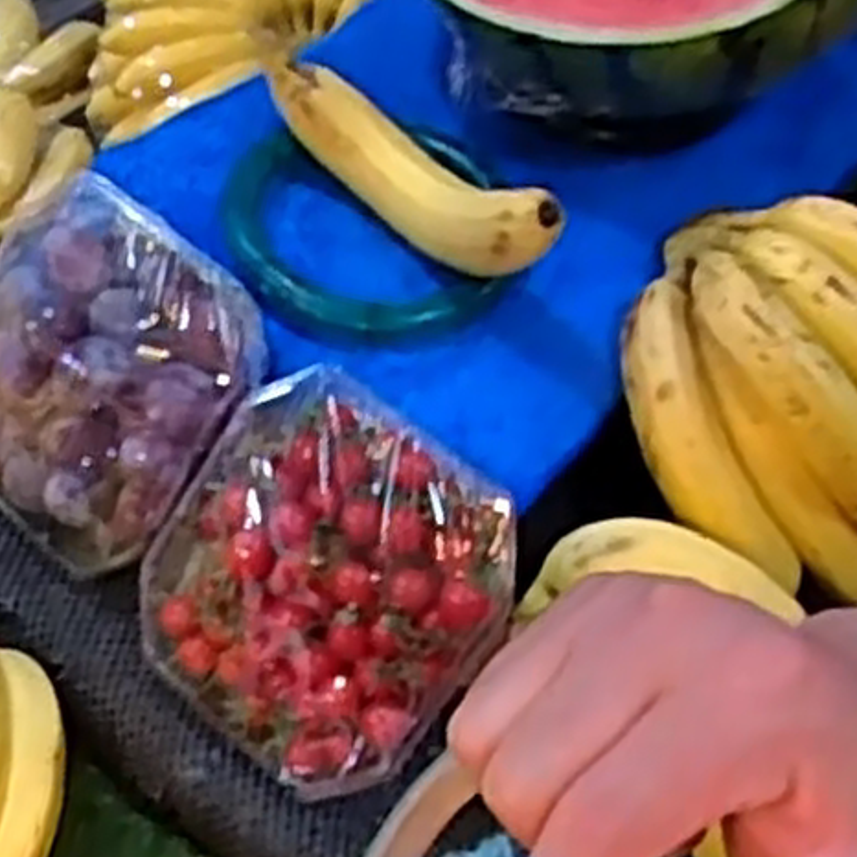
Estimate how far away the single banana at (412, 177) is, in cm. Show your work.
Endpoints: (266, 74), (559, 238)
Physical size ≈ 15.3 cm
Size in pixels = sqrt((559 - 266)^2 + (238 - 74)^2) = 336 px
Focal length ≈ 1420 px
Distance = focal length * physical size / size in pixels = 1420 * 15.3 / 336 = 64.7 cm
